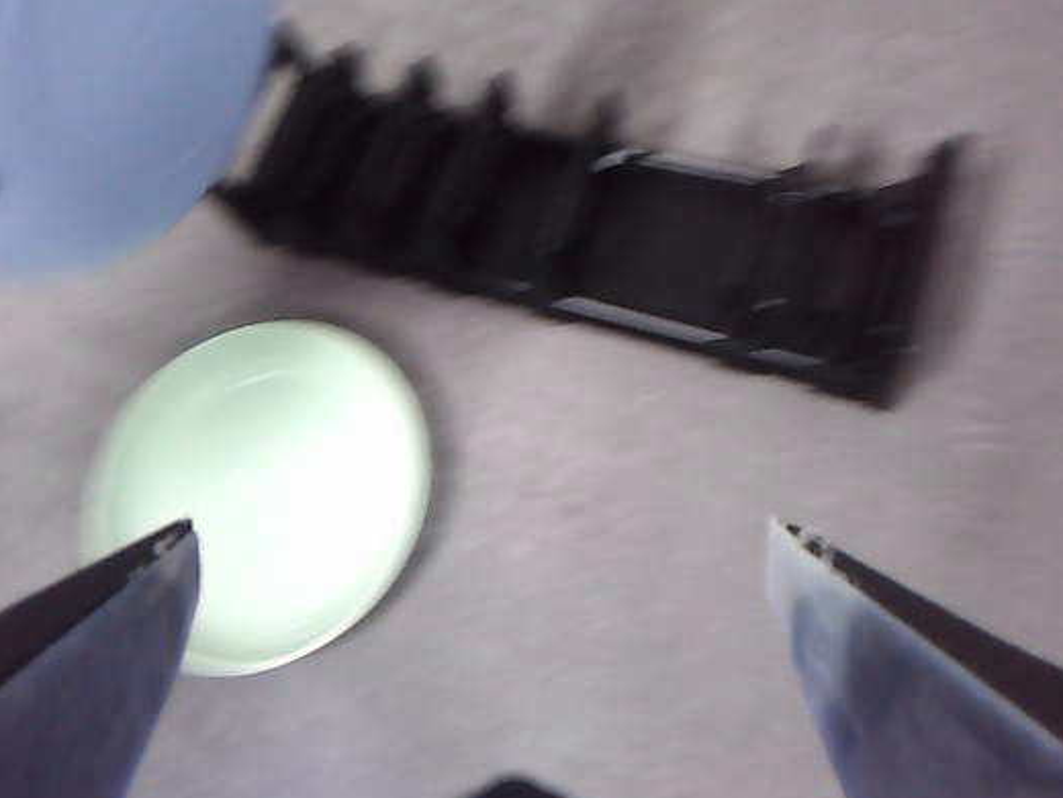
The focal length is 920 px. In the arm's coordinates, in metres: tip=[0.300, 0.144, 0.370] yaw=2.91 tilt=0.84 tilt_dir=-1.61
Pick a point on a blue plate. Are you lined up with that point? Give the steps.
Blue plate: pixel (58, 66)
Where the gripper would land if it went straight down: (646, 735)
Error right in the picture ≈ -0.154 m
Error up in the picture ≈ 0.172 m
Picture right, in the arm's axes = (cos(yaw), sin(yaw)) = (cos(2.91), sin(2.91)) = (-0.973, 0.230)
Picture up, in the arm's axes = (-sin(yaw), cos(yaw)) = (-0.230, -0.973)
Move = error right * picture right + error up * picture up = -0.154 * (-0.973, 0.230) + 0.172 * (-0.230, -0.973) = (0.110, -0.203) m
New position = tip + move = (0.300, 0.144) + (0.110, -0.203) = (0.410, -0.059) m
Length of the move = sqrt(0.110^2 + (-0.203)^2) = 0.231 m
Lined up (within 0.02 m)? 0.231 >= 0.02, so no
